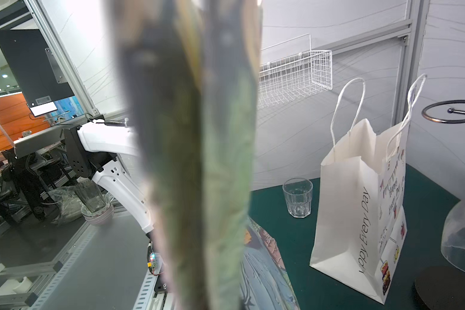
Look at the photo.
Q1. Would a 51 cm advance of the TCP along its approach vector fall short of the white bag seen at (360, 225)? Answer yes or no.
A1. no

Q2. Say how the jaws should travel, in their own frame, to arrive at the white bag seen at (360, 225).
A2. right by 27.8 cm / down by 15.6 cm / forward by 23.2 cm

